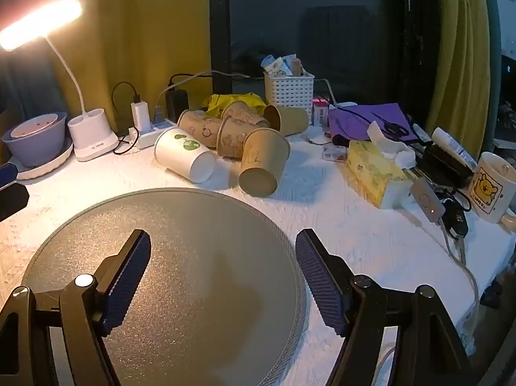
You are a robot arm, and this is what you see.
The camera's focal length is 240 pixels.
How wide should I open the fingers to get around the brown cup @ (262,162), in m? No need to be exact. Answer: 0.06 metres
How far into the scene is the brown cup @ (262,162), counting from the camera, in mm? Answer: 301 millimetres
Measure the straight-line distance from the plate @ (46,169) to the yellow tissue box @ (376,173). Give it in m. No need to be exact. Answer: 0.56 metres
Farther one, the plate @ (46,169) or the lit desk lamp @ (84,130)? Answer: The lit desk lamp
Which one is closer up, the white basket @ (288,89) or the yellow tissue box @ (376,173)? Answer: The yellow tissue box
